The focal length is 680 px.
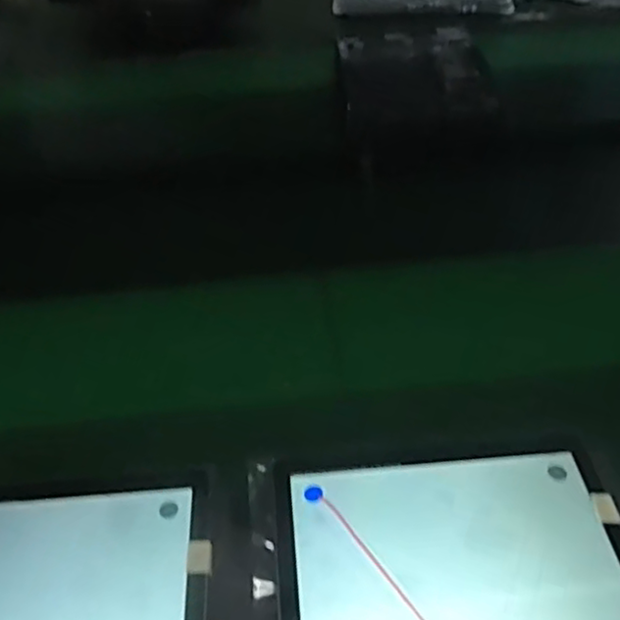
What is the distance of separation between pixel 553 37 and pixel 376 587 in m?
0.917

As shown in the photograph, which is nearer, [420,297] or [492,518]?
[492,518]

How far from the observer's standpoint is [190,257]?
78.0 cm

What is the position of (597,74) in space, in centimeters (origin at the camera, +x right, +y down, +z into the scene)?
(39.5, -32.4, 94.6)

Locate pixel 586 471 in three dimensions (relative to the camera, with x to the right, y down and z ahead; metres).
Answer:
(0.142, 0.083, 0.350)

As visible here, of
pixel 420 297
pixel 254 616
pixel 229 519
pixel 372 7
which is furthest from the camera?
pixel 372 7

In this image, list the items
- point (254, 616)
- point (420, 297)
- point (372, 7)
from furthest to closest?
1. point (372, 7)
2. point (420, 297)
3. point (254, 616)

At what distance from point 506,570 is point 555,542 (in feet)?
0.093

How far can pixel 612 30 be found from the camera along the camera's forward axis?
3.283 ft

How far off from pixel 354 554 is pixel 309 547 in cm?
2.2

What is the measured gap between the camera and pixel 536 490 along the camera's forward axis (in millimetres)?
341

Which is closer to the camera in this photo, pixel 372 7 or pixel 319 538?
pixel 319 538

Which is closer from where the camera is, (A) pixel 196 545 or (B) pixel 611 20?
(A) pixel 196 545

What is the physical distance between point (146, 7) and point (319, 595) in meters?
0.831

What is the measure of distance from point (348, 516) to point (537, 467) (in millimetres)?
102

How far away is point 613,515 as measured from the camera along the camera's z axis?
0.329 m

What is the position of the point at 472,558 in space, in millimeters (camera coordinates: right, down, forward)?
(75, 115, 315)

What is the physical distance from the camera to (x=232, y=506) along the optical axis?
1.129ft

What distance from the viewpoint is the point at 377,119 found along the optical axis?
0.680 metres

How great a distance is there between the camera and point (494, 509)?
33.4 cm

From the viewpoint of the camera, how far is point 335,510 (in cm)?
33.5

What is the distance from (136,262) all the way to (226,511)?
481 mm

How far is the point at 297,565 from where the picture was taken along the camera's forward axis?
1.037 feet
